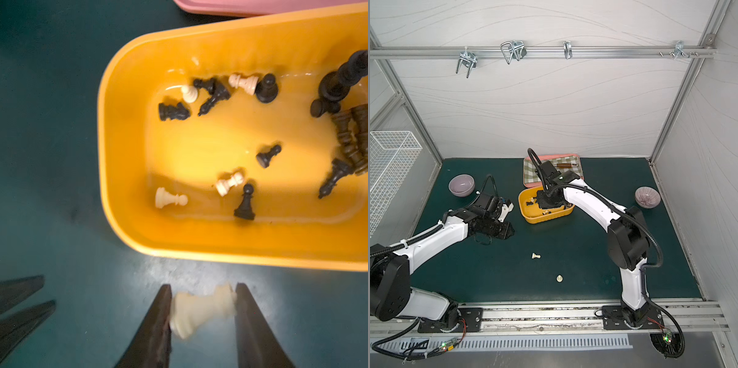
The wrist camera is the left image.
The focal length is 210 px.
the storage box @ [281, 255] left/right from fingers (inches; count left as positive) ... -2.4
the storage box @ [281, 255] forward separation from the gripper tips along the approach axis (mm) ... 51
